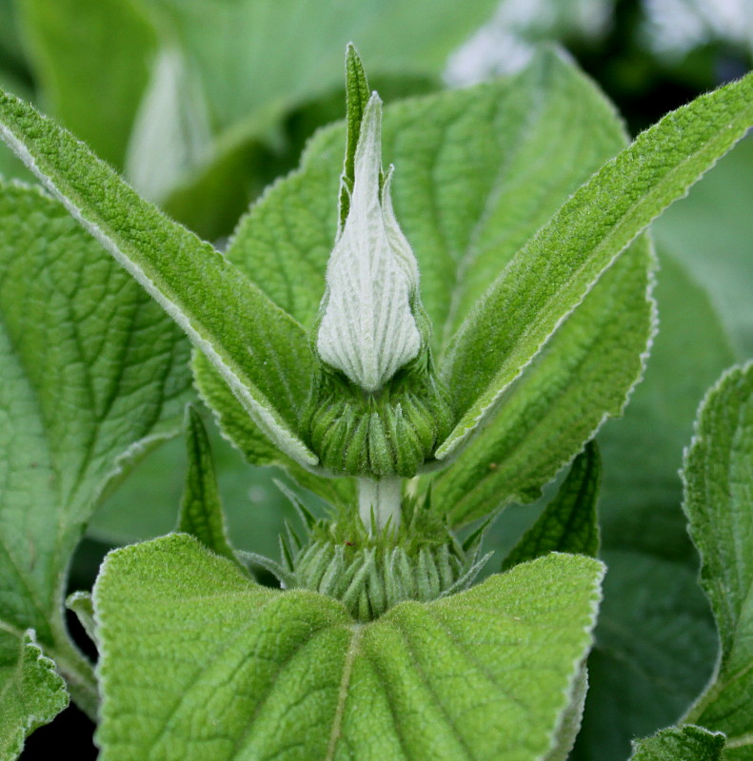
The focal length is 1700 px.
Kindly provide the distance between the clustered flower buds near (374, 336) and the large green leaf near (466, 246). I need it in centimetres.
8.1cm
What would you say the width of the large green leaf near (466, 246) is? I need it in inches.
2.8in
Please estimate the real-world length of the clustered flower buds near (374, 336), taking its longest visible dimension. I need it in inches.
2.2in
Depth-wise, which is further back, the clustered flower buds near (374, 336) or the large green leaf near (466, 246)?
the large green leaf
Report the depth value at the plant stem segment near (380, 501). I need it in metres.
0.263m
